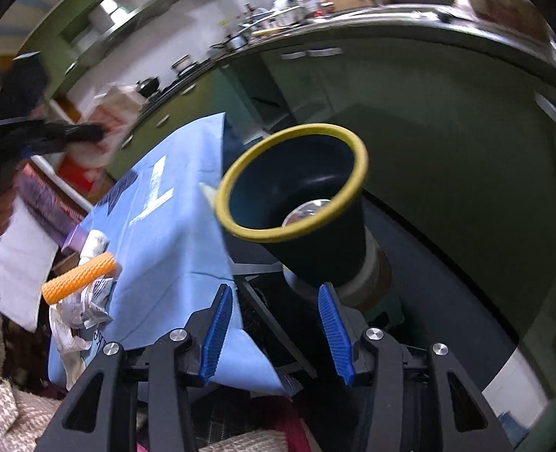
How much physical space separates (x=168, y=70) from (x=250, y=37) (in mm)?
1011

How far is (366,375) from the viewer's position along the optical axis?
0.060 m

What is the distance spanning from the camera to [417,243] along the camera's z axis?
0.820 m

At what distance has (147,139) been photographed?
1557 millimetres

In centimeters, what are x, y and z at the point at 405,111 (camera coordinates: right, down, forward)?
(30.2, -27.5, 44.4)

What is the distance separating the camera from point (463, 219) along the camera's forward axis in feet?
1.599

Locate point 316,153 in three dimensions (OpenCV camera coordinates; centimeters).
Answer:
(7.0, -13.2, 40.9)

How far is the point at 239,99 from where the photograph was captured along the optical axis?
5.609 feet

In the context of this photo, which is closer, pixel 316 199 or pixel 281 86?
pixel 316 199

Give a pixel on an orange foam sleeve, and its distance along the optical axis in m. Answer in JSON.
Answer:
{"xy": [79, 278], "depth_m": 0.237}

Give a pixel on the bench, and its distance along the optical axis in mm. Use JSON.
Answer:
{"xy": [169, 250], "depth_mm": 264}

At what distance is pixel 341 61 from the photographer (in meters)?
0.495

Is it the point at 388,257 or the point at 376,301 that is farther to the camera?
the point at 388,257

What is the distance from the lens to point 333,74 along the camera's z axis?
22.60 inches

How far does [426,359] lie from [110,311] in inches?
14.31

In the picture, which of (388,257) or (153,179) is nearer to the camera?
(153,179)

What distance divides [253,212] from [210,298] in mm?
228

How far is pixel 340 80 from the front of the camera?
573 mm

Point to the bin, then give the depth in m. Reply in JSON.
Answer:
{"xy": [297, 231], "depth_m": 0.267}

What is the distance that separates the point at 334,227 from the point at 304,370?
613mm
